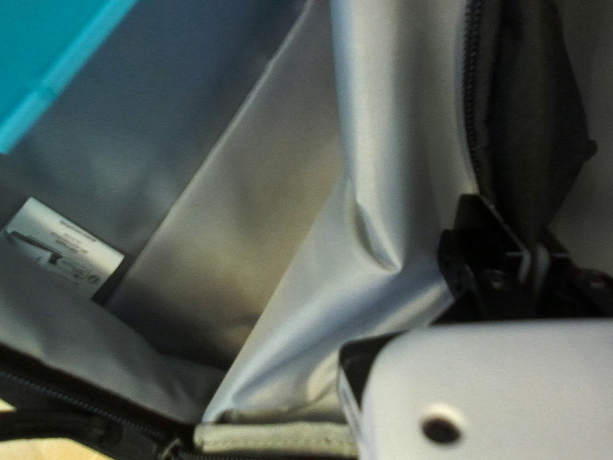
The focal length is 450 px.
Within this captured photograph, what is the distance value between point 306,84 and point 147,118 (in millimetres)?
79

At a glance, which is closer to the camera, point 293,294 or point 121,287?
point 293,294

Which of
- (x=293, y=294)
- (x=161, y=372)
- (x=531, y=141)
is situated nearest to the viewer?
(x=531, y=141)

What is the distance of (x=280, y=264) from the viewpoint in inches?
9.69

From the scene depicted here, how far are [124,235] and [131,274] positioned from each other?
2.2cm

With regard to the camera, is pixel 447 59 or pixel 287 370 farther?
pixel 287 370

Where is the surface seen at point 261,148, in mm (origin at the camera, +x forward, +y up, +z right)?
(231, 42, -23)

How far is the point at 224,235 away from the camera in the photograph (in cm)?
23.8

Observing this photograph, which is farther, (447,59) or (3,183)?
(3,183)

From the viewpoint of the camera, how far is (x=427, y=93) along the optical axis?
122mm

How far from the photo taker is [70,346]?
6.44 inches

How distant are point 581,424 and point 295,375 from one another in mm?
98

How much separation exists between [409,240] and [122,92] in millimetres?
150

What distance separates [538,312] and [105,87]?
0.630 feet

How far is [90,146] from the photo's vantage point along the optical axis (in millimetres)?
206

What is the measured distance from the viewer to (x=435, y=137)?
129 millimetres

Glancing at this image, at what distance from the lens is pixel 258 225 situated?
23.9 centimetres

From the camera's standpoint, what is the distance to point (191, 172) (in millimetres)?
227

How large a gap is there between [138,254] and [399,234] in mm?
156

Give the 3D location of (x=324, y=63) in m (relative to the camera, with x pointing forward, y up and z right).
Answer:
(0.224, 0.084, 0.009)

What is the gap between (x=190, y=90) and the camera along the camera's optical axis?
21.3cm

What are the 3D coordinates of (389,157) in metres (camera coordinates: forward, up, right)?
(0.118, 0.019, 0.022)

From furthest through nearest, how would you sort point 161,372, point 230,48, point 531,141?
point 230,48 > point 161,372 > point 531,141
